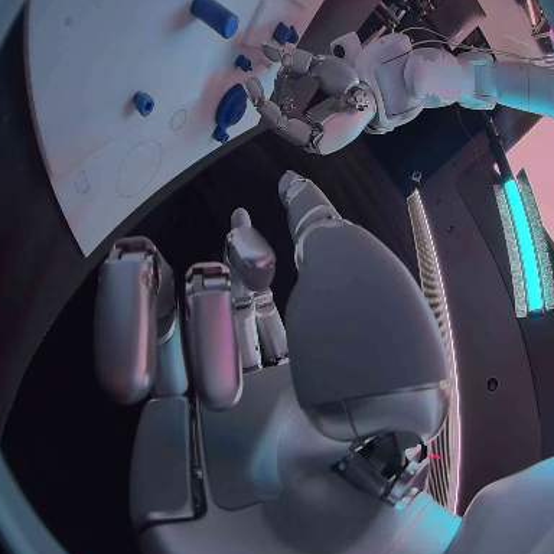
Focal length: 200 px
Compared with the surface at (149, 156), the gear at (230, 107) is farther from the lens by six centimetres.
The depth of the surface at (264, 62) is twenty-three centimetres.
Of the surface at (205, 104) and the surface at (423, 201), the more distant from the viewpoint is the surface at (423, 201).
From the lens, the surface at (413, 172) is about two hundred seventy-six centimetres away.
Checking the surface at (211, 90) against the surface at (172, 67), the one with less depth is the surface at (172, 67).
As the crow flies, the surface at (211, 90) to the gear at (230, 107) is five centimetres.
